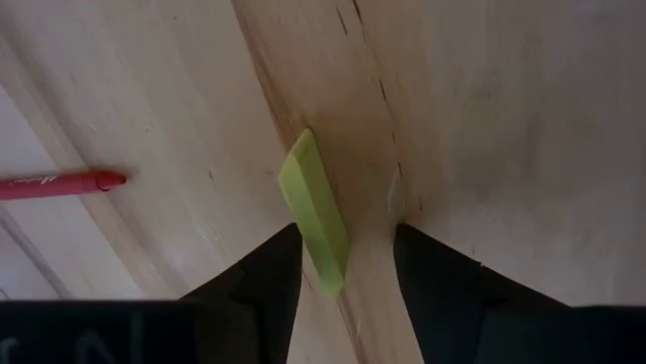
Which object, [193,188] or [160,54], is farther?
[193,188]

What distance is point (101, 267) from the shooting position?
148mm

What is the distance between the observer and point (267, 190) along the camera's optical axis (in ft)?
0.369

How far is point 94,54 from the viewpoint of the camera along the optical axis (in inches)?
4.00

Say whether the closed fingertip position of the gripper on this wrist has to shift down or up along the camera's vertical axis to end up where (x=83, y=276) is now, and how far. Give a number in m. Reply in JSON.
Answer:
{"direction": "down", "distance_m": 0.024}

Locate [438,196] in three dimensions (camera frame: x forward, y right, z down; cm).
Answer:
(10.2, 3.5, 0.4)

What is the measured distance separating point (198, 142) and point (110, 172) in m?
0.041

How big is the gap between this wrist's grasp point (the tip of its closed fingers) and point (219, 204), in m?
0.051

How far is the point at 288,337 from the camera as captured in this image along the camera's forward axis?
0.275 feet

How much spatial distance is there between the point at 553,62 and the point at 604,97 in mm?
16

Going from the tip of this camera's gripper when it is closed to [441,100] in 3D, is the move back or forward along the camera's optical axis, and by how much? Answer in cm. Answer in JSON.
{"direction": "back", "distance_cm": 2.0}

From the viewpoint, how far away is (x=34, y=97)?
0.113 metres

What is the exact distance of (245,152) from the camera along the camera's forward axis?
10.8cm

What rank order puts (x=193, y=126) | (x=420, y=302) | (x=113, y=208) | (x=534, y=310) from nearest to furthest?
(x=534, y=310) → (x=420, y=302) → (x=193, y=126) → (x=113, y=208)

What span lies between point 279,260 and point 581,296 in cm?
10.5

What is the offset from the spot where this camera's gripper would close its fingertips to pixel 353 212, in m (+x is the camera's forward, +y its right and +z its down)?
(0.001, -0.001, -0.010)

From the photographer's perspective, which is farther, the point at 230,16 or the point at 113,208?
the point at 113,208

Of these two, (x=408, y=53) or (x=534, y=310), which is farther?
(x=408, y=53)

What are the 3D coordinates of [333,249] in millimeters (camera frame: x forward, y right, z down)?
(98, 2, 19)

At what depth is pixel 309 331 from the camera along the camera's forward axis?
14.1cm

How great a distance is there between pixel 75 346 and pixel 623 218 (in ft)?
0.424

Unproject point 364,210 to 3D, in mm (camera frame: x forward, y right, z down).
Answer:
(109, 13, 9)

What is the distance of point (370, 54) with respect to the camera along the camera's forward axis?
0.087m

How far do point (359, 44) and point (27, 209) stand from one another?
0.155 m

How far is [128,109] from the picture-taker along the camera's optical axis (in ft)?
0.355

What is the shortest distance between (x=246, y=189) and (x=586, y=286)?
119 mm

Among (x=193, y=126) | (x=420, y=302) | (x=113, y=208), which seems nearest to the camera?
(x=420, y=302)
